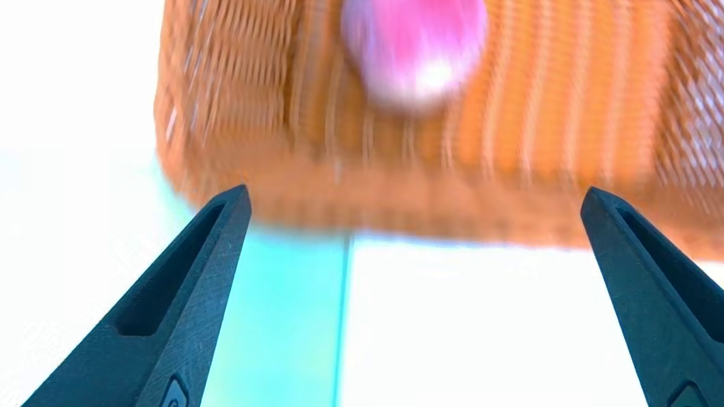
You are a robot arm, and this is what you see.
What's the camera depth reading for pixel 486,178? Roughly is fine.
27 centimeters
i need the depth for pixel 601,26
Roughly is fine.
27 centimeters
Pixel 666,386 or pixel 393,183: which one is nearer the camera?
pixel 666,386
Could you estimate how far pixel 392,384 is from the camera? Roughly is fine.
28 centimeters
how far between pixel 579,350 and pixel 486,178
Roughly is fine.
12 centimeters
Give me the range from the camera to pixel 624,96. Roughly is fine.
27 centimeters
